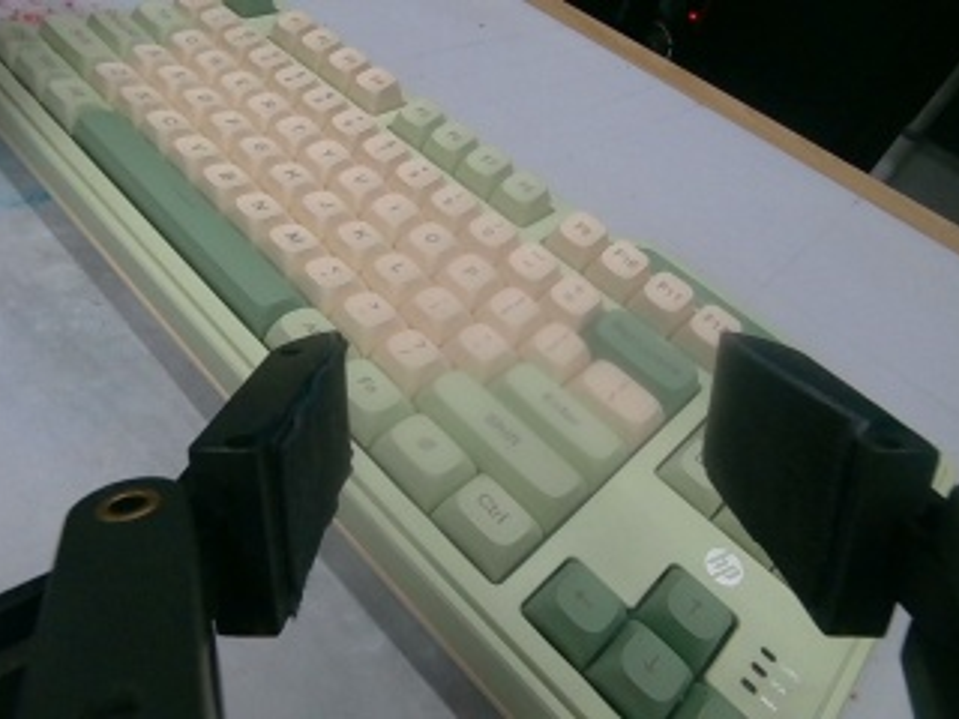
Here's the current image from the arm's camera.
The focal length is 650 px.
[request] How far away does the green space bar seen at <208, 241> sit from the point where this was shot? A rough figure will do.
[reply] About 197 mm.
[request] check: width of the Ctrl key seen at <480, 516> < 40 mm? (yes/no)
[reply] Yes.
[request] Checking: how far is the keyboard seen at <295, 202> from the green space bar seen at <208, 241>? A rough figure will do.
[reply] About 37 mm.
